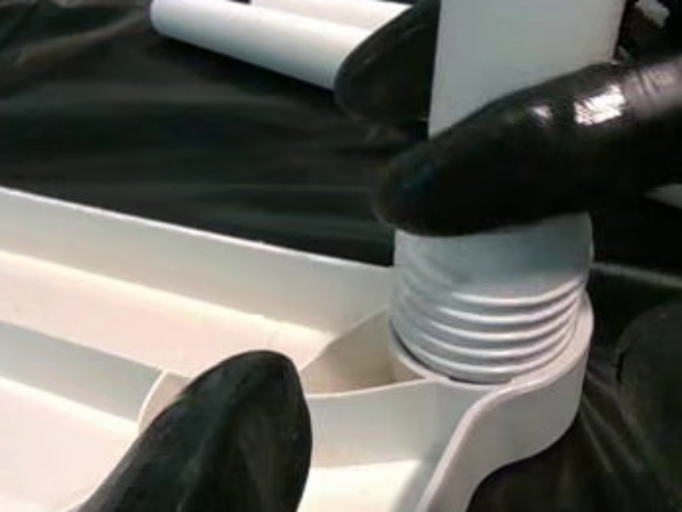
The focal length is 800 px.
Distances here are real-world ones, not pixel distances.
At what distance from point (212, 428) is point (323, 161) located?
0.748 feet

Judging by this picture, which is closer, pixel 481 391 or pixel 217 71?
pixel 481 391

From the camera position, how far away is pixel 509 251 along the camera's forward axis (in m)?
0.164

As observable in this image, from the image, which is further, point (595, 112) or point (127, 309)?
point (127, 309)

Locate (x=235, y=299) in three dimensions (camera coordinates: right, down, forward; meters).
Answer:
(-0.031, 0.013, 0.237)

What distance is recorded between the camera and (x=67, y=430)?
211 mm

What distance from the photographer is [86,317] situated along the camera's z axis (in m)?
0.246

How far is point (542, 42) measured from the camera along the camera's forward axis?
14.1 cm

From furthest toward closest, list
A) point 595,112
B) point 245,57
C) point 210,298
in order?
point 245,57 > point 210,298 > point 595,112

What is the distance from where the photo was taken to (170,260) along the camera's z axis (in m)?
0.240

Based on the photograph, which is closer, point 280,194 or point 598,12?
point 598,12

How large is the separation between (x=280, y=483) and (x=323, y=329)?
13.7cm

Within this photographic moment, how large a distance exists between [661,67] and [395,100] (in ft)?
0.242

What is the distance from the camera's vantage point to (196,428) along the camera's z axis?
0.247 ft

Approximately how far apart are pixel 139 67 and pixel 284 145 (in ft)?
0.315

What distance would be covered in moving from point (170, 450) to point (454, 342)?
114 millimetres

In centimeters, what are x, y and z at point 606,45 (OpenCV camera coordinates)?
(4.9, -3.9, 14.5)

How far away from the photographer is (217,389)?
0.274 ft

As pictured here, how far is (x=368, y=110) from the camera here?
8.01 inches

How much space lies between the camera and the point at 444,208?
0.150 meters

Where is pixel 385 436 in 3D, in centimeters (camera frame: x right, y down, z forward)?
(1.1, 4.2, 18.4)

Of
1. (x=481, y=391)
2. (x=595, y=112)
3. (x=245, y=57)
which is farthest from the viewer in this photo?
(x=245, y=57)
